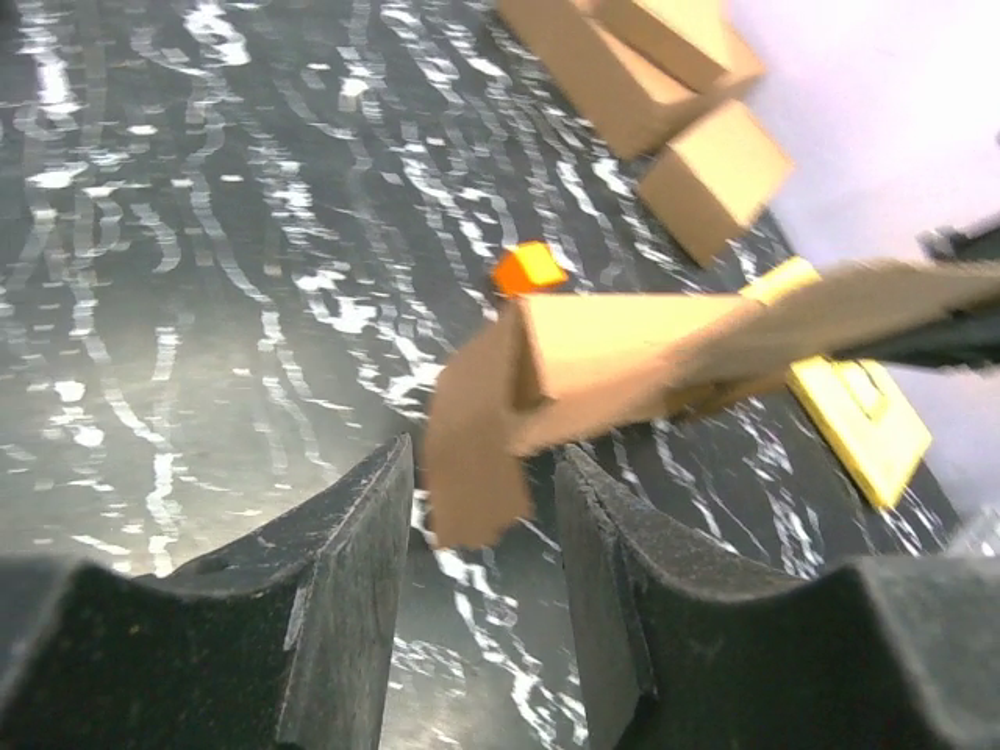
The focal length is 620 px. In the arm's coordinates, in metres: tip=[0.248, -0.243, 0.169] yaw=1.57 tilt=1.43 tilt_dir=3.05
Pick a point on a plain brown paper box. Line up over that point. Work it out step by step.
Plain brown paper box: pixel (713, 178)
Going straight down, the gripper lands at: (301, 579)
Error right in the image ≈ 0.271 m
Error up in the image ≈ 0.345 m
Image right, in the arm's axes = (cos(yaw), sin(yaw)) = (cos(1.57), sin(1.57)) = (0.001, 1.000)
Image up, in the arm's axes = (-sin(yaw), cos(yaw)) = (-1.000, 0.001)
Move = error right * image right + error up * image up = 0.271 * (0.001, 1.000) + 0.345 * (-1.000, 0.001) = (-0.345, 0.271) m
Goal = tip + move = (0.248, -0.243) + (-0.345, 0.271) = (-0.097, 0.028) m
Length of the move = sqrt((-0.345)^2 + 0.271^2) = 0.439 m
Lined up to begin with (within 0.02 m)? 0.439 >= 0.02, so no
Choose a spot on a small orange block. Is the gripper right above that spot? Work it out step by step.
Small orange block: pixel (525, 269)
Going straight down, the gripper lands at: (301, 579)
Error right in the image ≈ 0.100 m
Error up in the image ≈ 0.194 m
Image right, in the arm's axes = (cos(yaw), sin(yaw)) = (cos(1.57), sin(1.57)) = (0.001, 1.000)
Image up, in the arm's axes = (-sin(yaw), cos(yaw)) = (-1.000, 0.001)
Move = error right * image right + error up * image up = 0.100 * (0.001, 1.000) + 0.194 * (-1.000, 0.001) = (-0.194, 0.100) m
Goal = tip + move = (0.248, -0.243) + (-0.194, 0.100) = (0.054, -0.143) m
Length of the move = sqrt((-0.194)^2 + 0.100^2) = 0.218 m
Lined up (within 0.02 m)? 0.218 >= 0.02, so no
